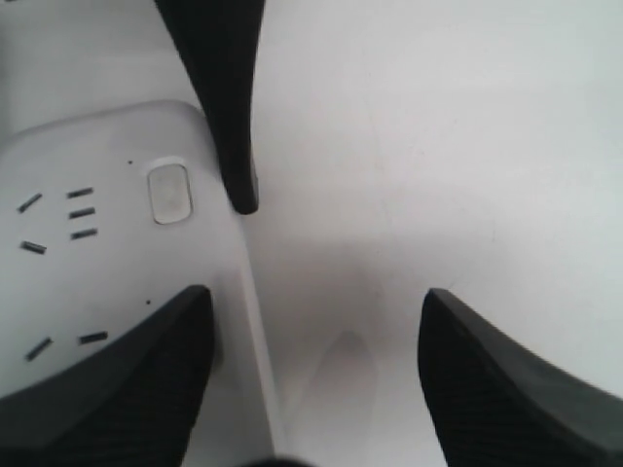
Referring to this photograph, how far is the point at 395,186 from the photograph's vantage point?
167 millimetres

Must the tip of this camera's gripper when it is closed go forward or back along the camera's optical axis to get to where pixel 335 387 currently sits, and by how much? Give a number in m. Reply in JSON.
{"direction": "forward", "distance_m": 0.029}

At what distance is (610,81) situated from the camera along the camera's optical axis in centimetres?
17.6

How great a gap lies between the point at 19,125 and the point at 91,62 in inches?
1.38

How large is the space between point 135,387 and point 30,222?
8.8 centimetres

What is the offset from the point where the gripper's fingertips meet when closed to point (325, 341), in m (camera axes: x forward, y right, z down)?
(0.033, 0.003, 0.007)

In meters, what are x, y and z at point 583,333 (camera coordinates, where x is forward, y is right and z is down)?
(0.150, 0.085, 0.037)

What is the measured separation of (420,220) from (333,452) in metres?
0.078

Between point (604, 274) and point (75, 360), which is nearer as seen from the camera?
point (75, 360)

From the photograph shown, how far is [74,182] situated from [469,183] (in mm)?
127

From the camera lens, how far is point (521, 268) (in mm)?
158

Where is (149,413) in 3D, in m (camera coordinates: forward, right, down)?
(0.080, -0.026, 0.033)

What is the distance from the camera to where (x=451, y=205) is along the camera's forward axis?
6.48 inches

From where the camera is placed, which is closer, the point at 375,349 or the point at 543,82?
the point at 375,349

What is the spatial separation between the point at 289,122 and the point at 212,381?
94 millimetres

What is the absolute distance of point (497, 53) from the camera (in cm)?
18.1

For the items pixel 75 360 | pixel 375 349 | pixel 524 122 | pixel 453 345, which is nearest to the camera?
pixel 453 345

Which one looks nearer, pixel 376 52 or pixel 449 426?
pixel 449 426

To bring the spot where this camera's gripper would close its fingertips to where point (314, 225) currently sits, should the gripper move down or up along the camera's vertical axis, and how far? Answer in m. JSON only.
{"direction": "up", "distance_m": 0.030}

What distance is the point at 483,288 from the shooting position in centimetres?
15.6

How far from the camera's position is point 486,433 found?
0.082m

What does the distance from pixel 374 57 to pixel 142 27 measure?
9.1 centimetres

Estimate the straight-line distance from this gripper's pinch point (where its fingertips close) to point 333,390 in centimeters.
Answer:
3.5

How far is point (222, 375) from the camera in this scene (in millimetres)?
126

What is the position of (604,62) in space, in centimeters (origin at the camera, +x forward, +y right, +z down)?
(17.8, 10.8, -5.6)

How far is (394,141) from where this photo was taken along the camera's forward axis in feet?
0.565

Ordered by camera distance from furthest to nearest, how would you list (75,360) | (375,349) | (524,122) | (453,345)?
(524,122)
(375,349)
(75,360)
(453,345)
